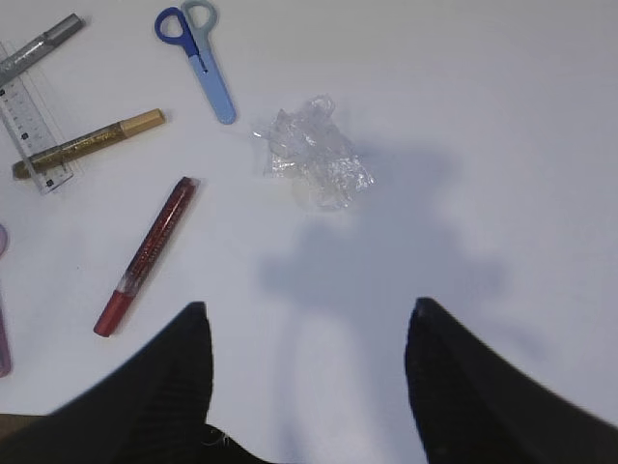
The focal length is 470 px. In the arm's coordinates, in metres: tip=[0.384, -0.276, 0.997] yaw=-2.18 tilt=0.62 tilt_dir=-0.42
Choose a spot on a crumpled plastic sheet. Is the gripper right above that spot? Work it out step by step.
Crumpled plastic sheet: pixel (314, 156)
Spot straight below the gripper: (342, 304)
Error right in the image ≈ -0.020 m
Error up in the image ≈ 0.112 m
Image right, in the arm's axes = (cos(yaw), sin(yaw)) = (cos(-2.18), sin(-2.18)) = (-0.572, -0.820)
Image up, in the arm's axes = (-sin(yaw), cos(yaw)) = (0.820, -0.572)
Move = error right × image right + error up × image up = -0.020 × (-0.572, -0.820) + 0.112 × (0.820, -0.572) = (0.103, -0.048) m
New position = tip + move = (0.384, -0.276) + (0.103, -0.048) = (0.487, -0.324) m
Length of the move = √(0.103² + (-0.048)²) = 0.114 m
Lined up (within 0.02 m)? 0.114 ≥ 0.02, so no
